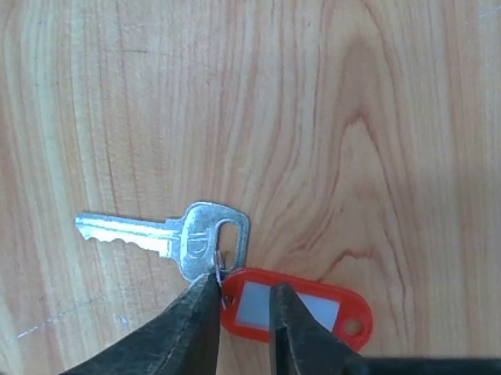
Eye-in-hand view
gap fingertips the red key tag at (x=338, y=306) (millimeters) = 30
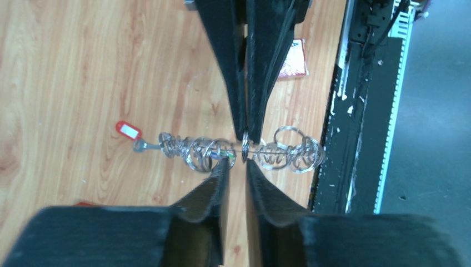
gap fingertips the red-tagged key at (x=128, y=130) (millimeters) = 340
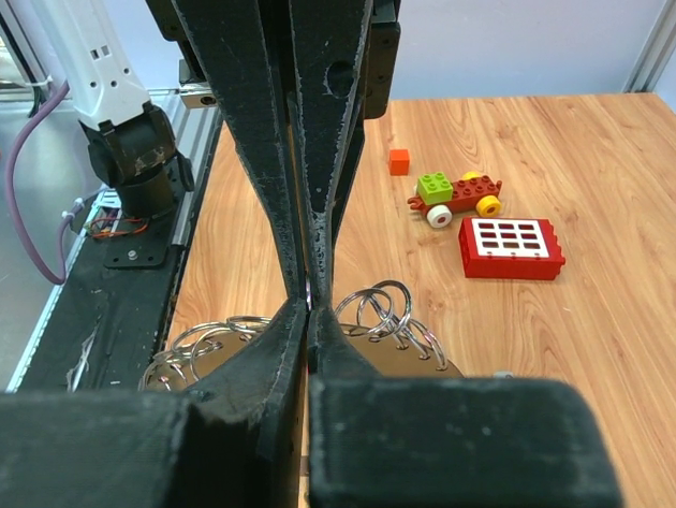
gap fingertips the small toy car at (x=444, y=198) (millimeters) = 429
